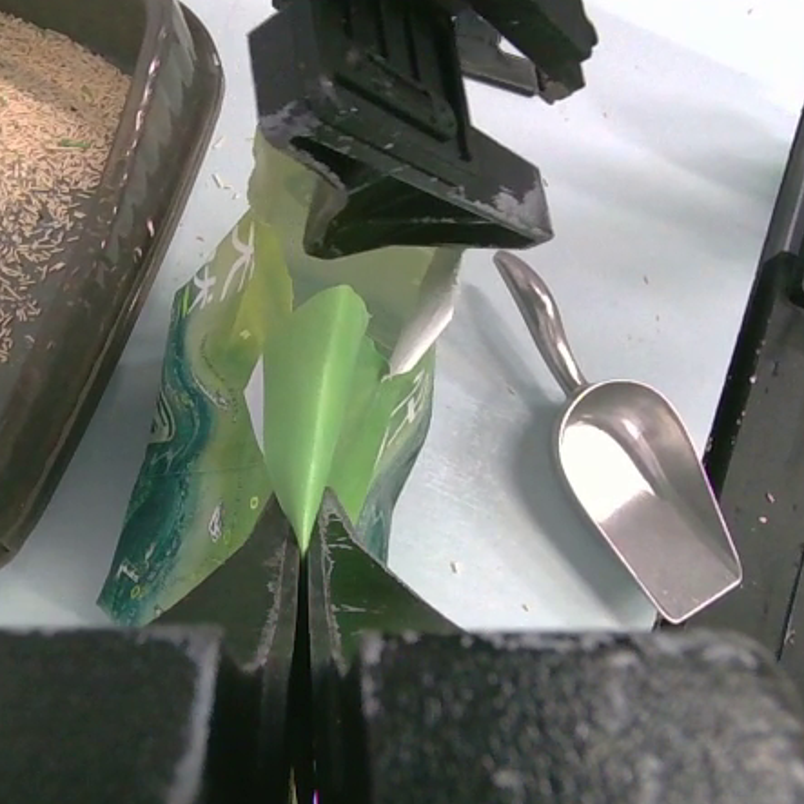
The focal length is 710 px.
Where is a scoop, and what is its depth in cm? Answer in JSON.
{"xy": [625, 454], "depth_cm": 43.8}
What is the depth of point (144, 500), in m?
0.328
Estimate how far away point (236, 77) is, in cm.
46.8
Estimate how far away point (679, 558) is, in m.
0.410
